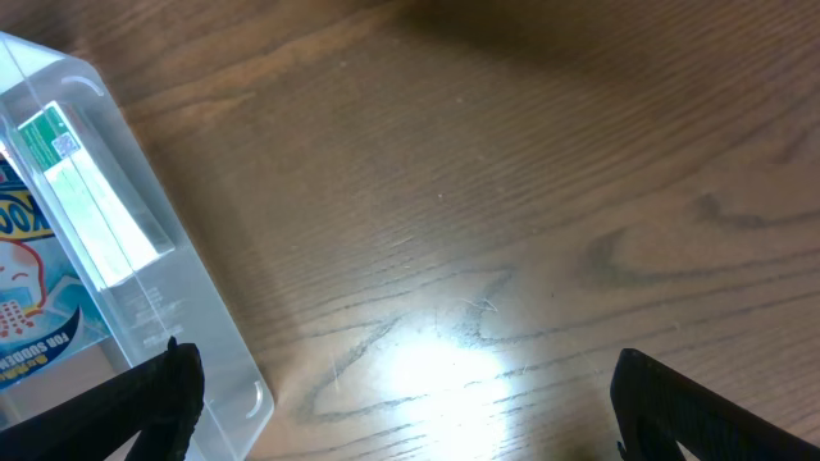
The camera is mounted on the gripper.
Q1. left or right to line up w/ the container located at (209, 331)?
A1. left

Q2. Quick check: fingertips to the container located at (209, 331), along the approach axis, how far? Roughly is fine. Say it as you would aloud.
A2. one hundred seventy-seven millimetres

